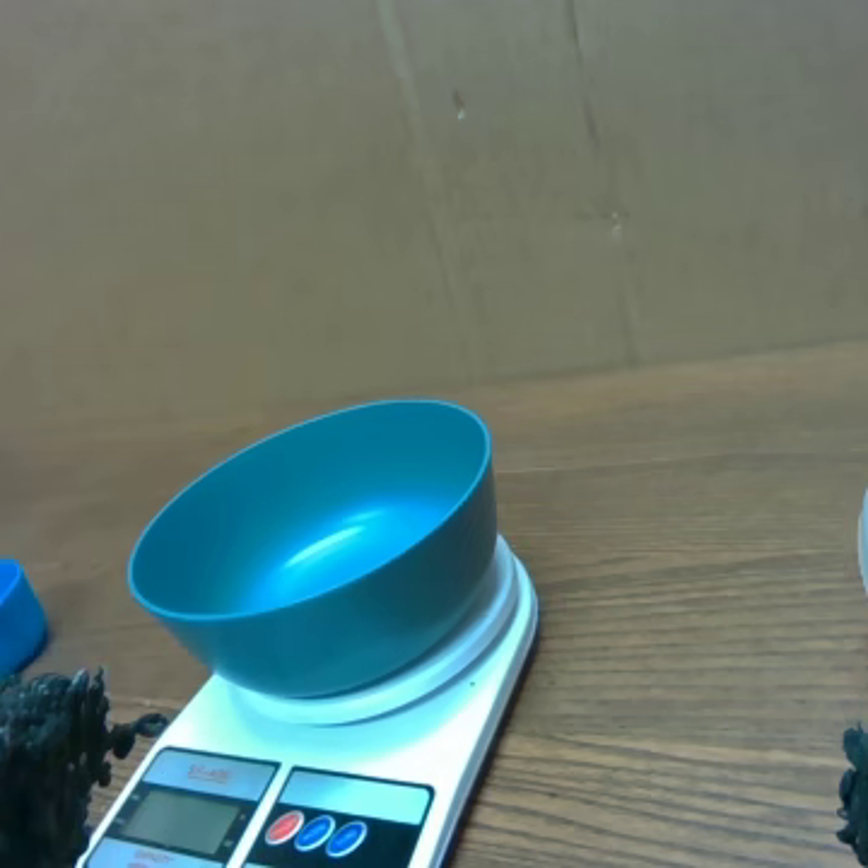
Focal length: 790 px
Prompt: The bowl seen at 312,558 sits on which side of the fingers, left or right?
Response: left

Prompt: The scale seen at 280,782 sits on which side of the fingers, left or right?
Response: left

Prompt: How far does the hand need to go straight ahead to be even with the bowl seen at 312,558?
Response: 28.0 centimeters

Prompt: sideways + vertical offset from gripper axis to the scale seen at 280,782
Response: 8.6 centimeters left; 18.9 centimeters down

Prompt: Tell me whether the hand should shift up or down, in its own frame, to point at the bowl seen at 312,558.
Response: down

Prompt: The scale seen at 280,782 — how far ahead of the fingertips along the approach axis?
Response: 15.5 centimeters

